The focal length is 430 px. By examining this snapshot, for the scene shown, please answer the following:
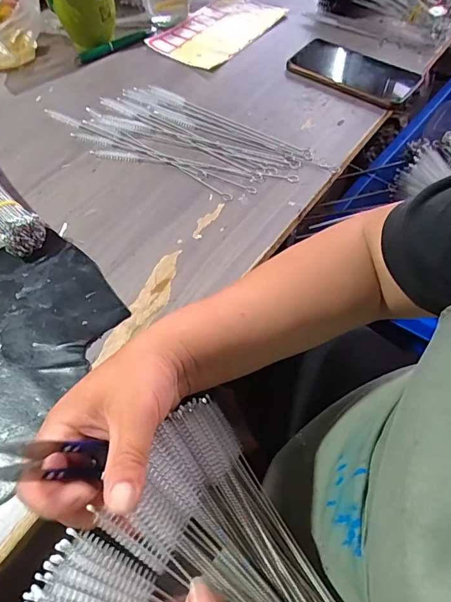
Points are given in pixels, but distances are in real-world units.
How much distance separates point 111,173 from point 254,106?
7.93 inches

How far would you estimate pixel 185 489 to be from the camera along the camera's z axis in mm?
262

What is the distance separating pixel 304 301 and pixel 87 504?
0.19 metres

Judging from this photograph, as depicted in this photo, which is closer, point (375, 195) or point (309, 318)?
point (309, 318)

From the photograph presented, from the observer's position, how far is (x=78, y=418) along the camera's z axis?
9.75 inches

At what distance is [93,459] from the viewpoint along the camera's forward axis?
0.26 meters

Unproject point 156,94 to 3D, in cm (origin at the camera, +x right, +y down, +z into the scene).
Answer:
(-8.7, -25.8, 54.5)

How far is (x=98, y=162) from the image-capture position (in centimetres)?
48.8

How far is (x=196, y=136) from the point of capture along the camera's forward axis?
50.6 centimetres

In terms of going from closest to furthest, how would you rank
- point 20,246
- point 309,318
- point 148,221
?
point 309,318, point 20,246, point 148,221

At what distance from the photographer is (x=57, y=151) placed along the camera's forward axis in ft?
1.64

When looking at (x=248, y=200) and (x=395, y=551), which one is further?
(x=248, y=200)

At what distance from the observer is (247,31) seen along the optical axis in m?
0.63

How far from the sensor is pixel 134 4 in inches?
26.24

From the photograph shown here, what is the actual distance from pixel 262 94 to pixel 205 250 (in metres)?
0.26

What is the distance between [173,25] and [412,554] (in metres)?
0.71

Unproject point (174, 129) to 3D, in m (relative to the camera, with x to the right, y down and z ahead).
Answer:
(-0.061, -0.201, 0.511)

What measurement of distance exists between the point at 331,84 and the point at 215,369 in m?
0.43

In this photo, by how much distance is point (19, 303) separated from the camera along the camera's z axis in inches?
15.25

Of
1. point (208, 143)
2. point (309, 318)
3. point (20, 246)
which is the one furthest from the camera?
point (208, 143)

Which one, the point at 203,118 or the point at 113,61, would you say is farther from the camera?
the point at 113,61

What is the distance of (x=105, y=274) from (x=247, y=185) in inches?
7.10

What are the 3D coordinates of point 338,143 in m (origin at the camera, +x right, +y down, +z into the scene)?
(0.130, -0.181, 0.500)
